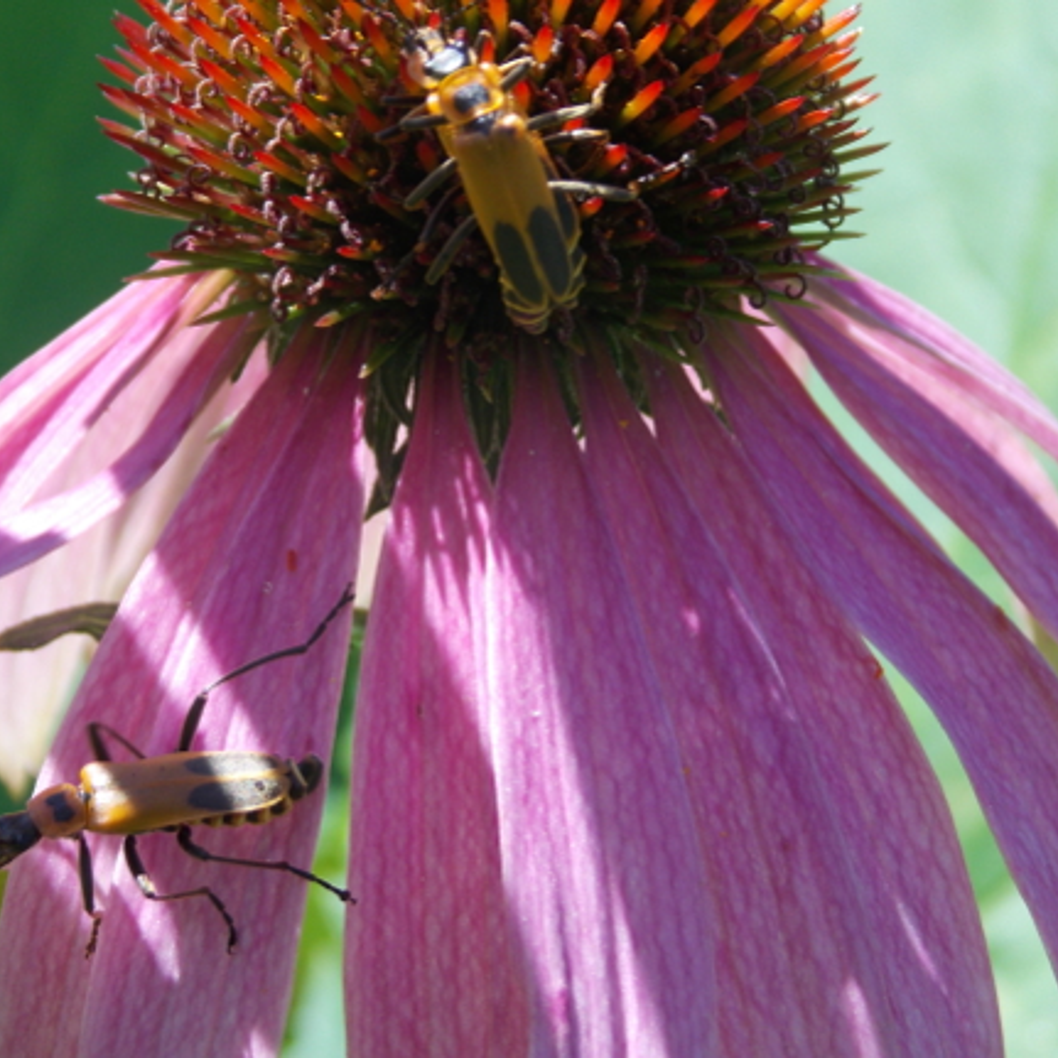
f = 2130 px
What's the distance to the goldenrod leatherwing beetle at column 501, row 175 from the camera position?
3.0 in

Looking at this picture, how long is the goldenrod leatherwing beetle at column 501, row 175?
0.4 in

